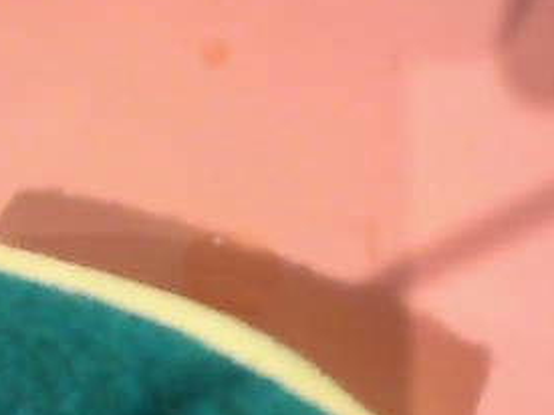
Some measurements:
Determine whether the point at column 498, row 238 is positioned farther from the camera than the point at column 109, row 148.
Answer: no
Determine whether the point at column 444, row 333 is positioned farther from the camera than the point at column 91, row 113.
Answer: no
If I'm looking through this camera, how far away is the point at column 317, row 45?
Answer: 4.4 inches
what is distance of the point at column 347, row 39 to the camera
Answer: 4.3 inches
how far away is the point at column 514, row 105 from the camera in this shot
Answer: 4.0 inches
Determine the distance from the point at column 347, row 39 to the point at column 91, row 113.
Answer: 1.4 inches
